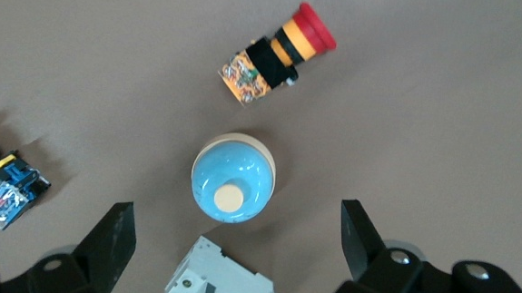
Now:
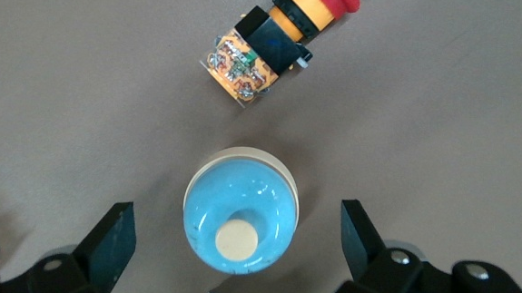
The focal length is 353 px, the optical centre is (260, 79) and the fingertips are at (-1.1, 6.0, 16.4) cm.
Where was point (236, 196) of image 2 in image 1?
[231, 168]
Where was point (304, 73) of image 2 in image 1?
[291, 88]
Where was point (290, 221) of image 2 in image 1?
[267, 190]
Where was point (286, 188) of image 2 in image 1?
[267, 167]
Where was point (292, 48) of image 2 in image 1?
[284, 71]
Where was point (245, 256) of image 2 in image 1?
[233, 210]
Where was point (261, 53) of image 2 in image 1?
[262, 71]
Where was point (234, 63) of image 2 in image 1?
[242, 76]
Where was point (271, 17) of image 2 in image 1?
[272, 47]
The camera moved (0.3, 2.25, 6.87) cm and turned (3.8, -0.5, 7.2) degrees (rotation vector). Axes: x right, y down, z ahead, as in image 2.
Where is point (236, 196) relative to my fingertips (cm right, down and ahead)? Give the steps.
Match in image 1: (231, 168)
Lens distortion: small, but there's too little parallax to triangulate reliably
Depth ≈ 17.2 cm
Right of the camera = (x - centre x) * depth / focal length = (236 - 260) * 17.2 / 353 = -1.2 cm
Down from the camera = (y - centre y) * depth / focal length = (196 - 79) * 17.2 / 353 = 5.7 cm
Offset = (right, down, depth) - fingertips = (-1.2, 5.7, 17.2) - (-1.1, 6.0, 16.4) = (-0.1, -0.3, 0.8) cm
Between the fingers? maybe
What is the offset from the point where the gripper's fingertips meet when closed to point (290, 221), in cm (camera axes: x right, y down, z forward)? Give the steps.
Match in image 1: (267, 190)
Lens distortion: small
With the camera's turn undone = (267, 190) rotated by (-3.8, 0.5, -7.2) degrees = (286, 214)
Shift in y = 214 - 221 = -7 px, too small to triangulate
Depth ≈ 17.9 cm
Right of the camera = (x - centre x) * depth / focal length = (290 - 260) * 17.9 / 353 = 1.5 cm
Down from the camera = (y - centre y) * depth / focal length = (221 - 79) * 17.9 / 353 = 7.2 cm
Offset = (right, down, depth) - fingertips = (1.5, 7.2, 17.9) - (-1.1, 6.0, 16.4) = (2.6, 1.2, 1.5) cm
Between the fingers? maybe
